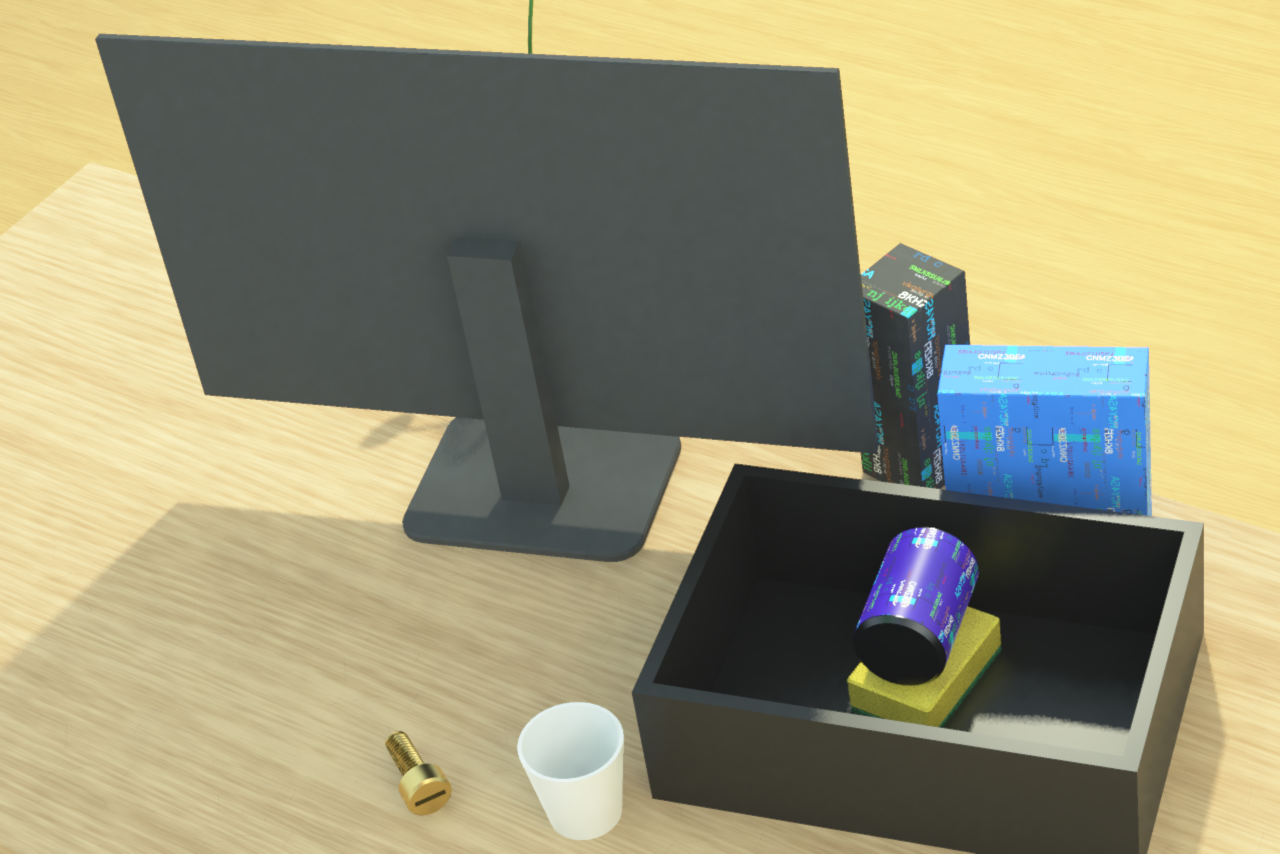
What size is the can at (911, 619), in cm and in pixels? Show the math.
True size: about 12.6 cm
Edge pixels: (887, 680), (946, 532)
Apparent size = sqrt((946 - 887)^2 + (680 - 532)^2) = 159 px
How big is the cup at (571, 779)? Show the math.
True size: about 10.3 cm
Edge pixels: (571, 703), (571, 838)
Apparent size = 838 - 703 = 135 px
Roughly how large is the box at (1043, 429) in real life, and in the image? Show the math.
True size: about 16.4 cm
Edge pixels: (940, 428), (1149, 431)
Apparent size = sqrt((1149 - 940)^2 + (431 - 428)^2) = 209 px
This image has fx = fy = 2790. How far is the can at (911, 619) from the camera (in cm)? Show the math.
Distance = focal length * true size / apparent size = 2790 * 12.6 / 159 = 221.1 cm
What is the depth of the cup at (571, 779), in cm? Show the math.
Distance = focal length * true size / apparent size = 2790 * 10.3 / 135 = 212.9 cm
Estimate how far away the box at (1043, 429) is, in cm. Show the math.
Distance = focal length * true size / apparent size = 2790 * 16.4 / 209 = 218.9 cm
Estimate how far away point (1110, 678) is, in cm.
219.4
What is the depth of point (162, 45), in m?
2.233
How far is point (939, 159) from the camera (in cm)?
381.5
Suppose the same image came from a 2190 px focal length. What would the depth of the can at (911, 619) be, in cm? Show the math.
Distance = focal length * true size / apparent size = 2190 * 12.6 / 159 = 173.5 cm
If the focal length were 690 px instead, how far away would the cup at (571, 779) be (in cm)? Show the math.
Distance = focal length * true size / apparent size = 690 * 10.3 / 135 = 52.6 cm
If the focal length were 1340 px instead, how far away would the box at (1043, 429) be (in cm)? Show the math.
Distance = focal length * true size / apparent size = 1340 * 16.4 / 209 = 105.1 cm
